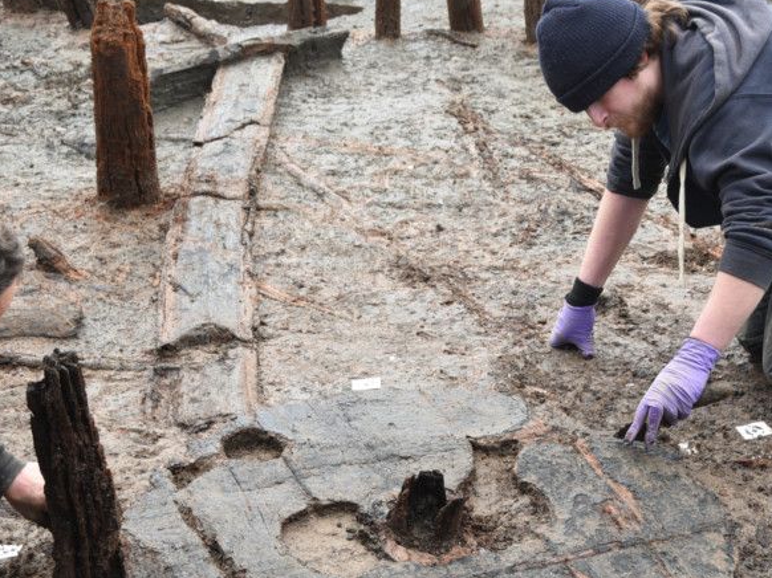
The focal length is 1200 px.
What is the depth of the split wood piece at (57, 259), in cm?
521.1
